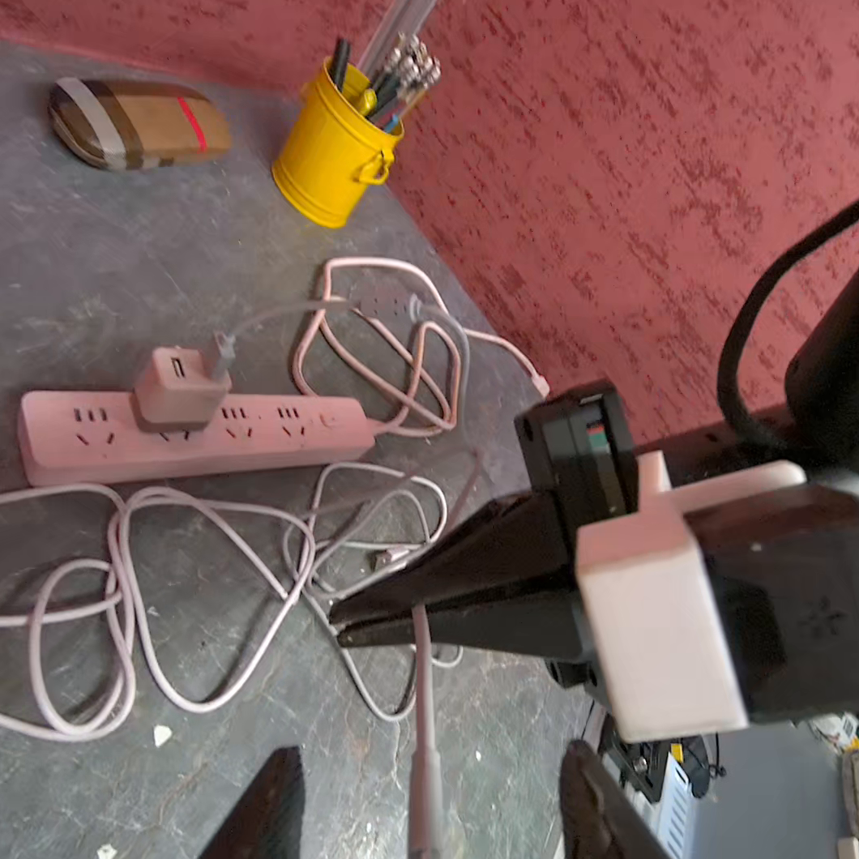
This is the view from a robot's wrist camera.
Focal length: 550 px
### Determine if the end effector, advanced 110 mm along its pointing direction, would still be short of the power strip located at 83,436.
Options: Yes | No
Yes

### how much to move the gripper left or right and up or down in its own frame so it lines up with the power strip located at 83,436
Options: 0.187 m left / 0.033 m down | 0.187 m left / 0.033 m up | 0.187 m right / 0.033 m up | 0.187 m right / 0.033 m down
0.187 m left / 0.033 m down

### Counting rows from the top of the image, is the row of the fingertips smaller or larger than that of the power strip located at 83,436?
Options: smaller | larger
larger

